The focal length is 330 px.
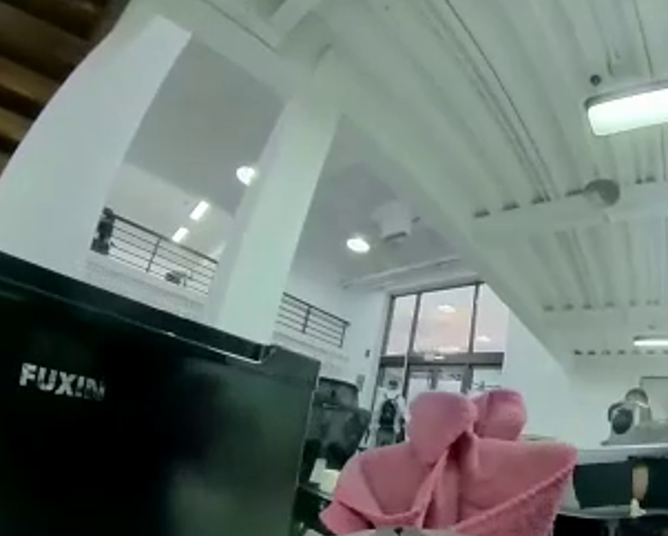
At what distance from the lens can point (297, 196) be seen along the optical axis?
1.50 metres

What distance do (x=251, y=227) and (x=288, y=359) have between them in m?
1.06

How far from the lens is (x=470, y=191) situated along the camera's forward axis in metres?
2.49

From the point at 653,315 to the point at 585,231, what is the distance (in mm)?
1687

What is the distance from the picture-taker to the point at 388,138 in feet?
6.69

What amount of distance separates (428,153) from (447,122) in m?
0.27

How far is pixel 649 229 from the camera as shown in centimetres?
198.6

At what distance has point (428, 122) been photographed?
2084mm

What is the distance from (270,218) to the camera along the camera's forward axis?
1392 mm

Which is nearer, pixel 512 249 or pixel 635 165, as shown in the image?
pixel 635 165

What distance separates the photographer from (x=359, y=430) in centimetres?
192.7

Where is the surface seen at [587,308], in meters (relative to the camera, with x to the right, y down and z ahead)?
(2.977, 0.336, 3.287)

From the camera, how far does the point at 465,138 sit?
2086mm

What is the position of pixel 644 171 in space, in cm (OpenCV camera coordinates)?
(191.7, -76.4, 165.3)

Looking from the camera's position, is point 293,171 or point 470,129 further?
point 470,129

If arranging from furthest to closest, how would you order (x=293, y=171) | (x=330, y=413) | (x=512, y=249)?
(x=512, y=249) → (x=330, y=413) → (x=293, y=171)

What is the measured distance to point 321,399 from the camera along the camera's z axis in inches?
78.00

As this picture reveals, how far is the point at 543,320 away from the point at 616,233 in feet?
5.69

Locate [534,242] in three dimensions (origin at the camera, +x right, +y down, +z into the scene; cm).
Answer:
(174.9, -30.3, 271.0)

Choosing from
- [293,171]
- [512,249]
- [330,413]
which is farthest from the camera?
[512,249]

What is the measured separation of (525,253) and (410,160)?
5.143ft

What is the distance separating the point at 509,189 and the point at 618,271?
1497 mm
